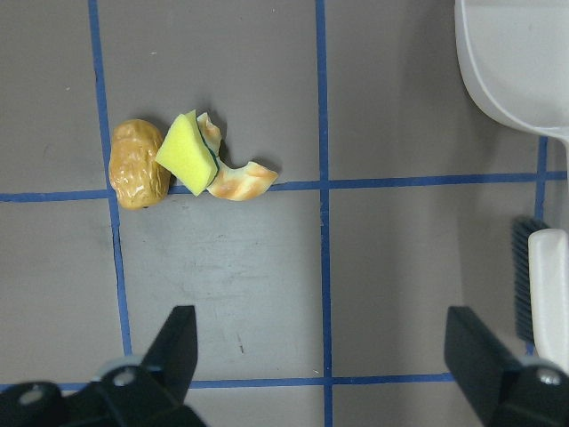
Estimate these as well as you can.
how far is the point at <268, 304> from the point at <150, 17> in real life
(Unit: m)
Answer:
0.339
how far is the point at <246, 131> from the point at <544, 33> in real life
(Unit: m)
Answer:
0.334
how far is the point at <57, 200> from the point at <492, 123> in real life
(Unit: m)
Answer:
0.490
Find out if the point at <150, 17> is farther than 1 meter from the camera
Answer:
nope
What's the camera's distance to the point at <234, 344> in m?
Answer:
0.474
